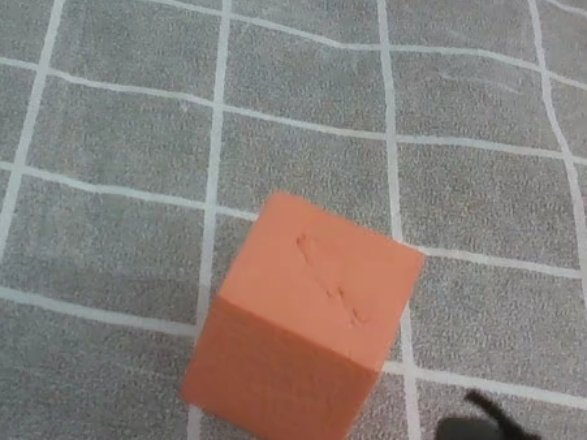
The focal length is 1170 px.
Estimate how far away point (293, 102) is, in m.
0.326
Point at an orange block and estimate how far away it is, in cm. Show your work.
Location: (305, 328)
Endpoints: (253, 434), (349, 220)
Size in pixels = √((349 − 253)² + (434 − 220)²) = 235 px
Real size ≈ 4.8 cm
Distance = focal length × real size / size in pixels = 1170 × 4.8 / 235 = 23.9 cm
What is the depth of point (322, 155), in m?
0.312
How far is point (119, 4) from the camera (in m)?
0.340
